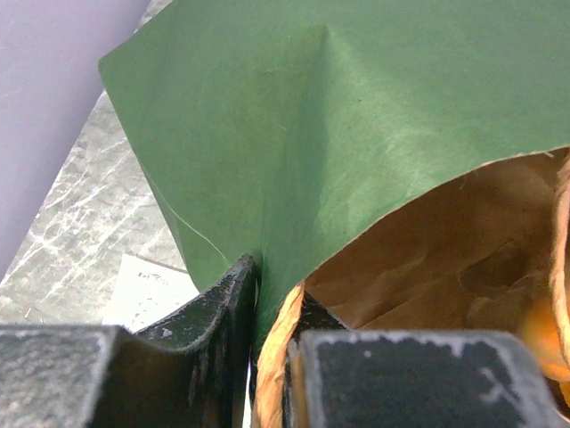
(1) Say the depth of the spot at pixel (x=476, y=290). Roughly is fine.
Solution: It's 21 cm away.
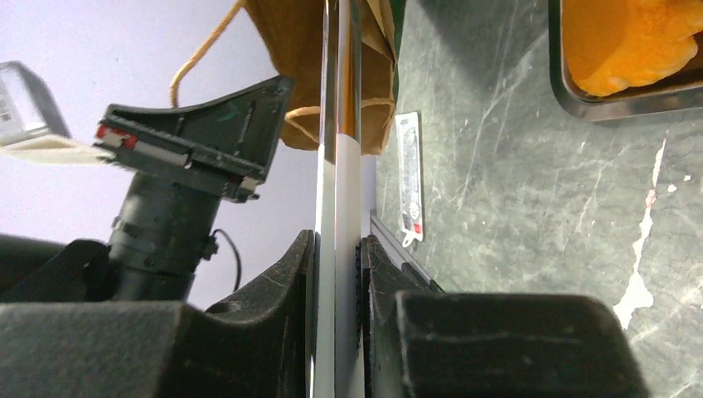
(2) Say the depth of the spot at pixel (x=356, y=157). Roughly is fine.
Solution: It's 15 cm away.
